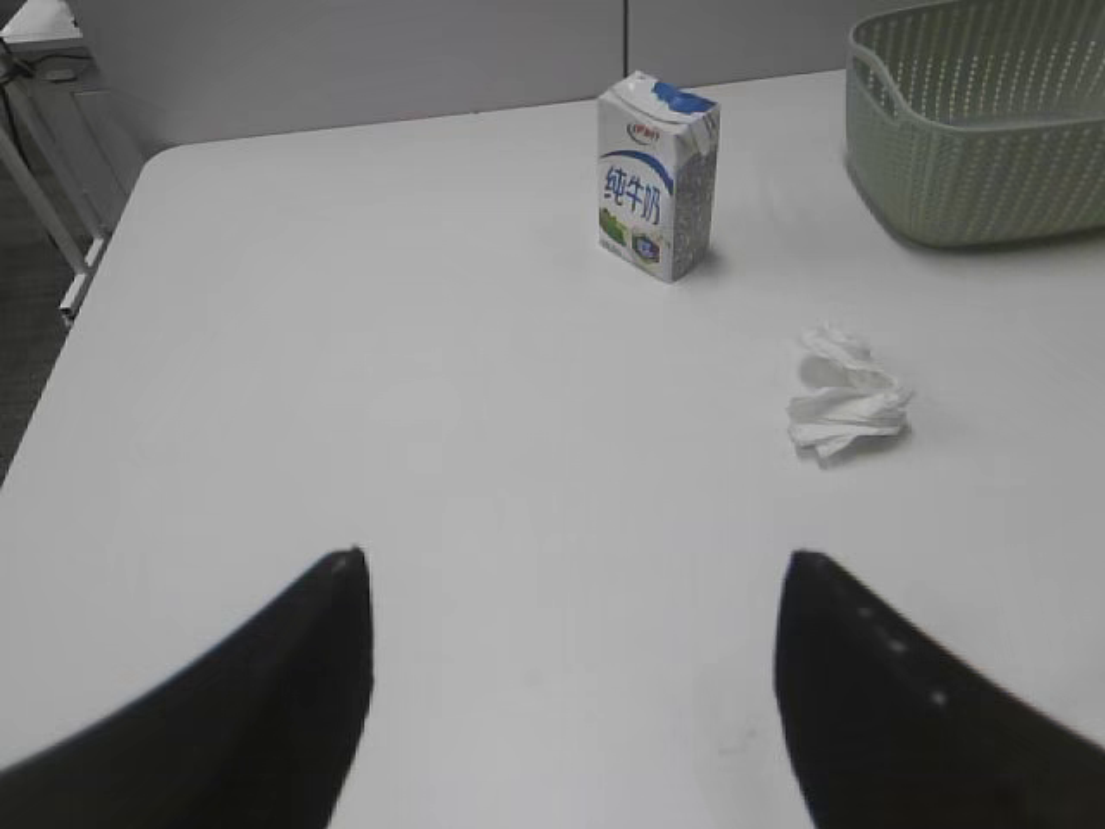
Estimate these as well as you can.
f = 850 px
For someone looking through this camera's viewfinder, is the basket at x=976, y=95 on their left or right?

Right.

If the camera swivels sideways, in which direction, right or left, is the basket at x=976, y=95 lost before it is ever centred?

Left.

